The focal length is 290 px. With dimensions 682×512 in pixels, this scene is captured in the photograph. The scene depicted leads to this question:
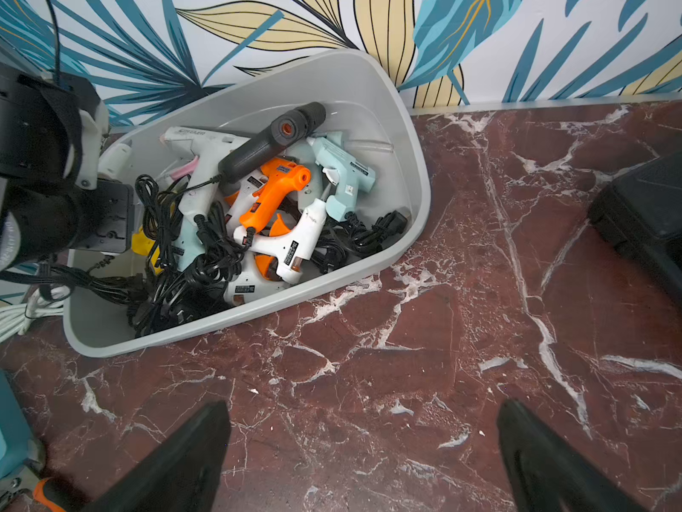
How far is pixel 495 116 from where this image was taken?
414 millimetres

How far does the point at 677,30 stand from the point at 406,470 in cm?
57.5

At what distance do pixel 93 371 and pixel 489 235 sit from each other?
0.58 m

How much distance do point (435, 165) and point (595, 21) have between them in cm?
24.1

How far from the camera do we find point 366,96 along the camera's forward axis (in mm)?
436

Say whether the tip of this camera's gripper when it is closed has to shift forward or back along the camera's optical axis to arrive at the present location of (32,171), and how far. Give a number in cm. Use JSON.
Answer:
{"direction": "forward", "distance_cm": 10.3}

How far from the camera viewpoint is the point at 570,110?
38.5 centimetres

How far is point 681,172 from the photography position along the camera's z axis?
0.26 metres

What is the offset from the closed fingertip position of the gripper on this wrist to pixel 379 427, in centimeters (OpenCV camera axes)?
(3.6, 12.7, 22.2)

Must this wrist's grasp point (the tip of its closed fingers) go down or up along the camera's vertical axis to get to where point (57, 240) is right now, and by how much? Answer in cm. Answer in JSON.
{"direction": "up", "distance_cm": 6.0}

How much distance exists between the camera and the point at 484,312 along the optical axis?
1.070 feet

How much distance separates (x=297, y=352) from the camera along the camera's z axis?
1.220 ft

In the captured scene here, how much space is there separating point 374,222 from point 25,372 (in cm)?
57.1

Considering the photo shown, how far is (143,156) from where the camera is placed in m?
0.49

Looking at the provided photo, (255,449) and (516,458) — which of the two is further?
(255,449)

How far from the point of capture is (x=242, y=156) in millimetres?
389

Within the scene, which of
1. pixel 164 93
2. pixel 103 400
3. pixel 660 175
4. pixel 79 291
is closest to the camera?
pixel 660 175

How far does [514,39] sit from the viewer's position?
0.36 m

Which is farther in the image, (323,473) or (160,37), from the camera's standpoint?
(160,37)

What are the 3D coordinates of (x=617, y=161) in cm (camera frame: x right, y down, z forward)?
(35.7, -11.4, 34.4)

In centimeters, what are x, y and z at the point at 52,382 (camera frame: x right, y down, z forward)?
(-42.2, 17.3, 45.6)

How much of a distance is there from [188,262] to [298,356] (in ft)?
0.63

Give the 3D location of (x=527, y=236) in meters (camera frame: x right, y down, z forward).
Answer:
(0.233, -0.023, 0.342)

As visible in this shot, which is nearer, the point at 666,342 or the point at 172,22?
the point at 666,342

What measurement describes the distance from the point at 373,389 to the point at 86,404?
40.4cm

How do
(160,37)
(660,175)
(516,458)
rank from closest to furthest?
(516,458)
(660,175)
(160,37)

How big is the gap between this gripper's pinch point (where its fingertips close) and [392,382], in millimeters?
254
